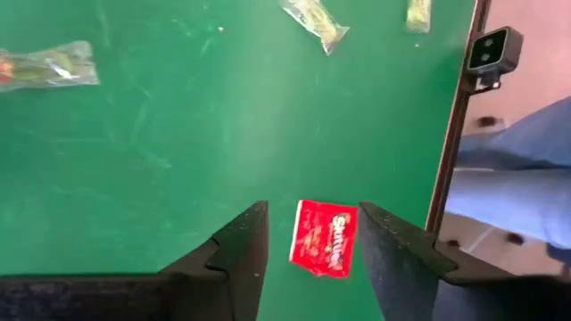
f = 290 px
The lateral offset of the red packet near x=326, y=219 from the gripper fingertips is 3.1 cm right.
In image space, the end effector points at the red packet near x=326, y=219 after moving down.
